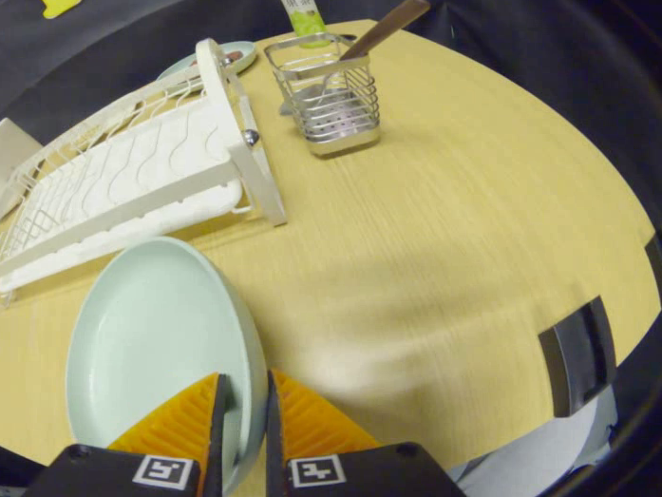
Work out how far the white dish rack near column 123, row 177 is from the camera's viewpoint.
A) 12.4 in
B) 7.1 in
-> A
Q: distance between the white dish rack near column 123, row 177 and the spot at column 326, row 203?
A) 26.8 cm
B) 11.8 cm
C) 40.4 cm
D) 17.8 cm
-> A
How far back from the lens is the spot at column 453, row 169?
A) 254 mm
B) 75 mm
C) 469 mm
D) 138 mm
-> A
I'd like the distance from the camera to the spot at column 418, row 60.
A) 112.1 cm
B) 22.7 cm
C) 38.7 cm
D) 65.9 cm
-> C
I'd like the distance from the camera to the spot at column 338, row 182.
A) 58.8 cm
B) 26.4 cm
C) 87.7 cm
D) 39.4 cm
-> B
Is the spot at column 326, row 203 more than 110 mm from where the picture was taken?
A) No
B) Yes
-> B
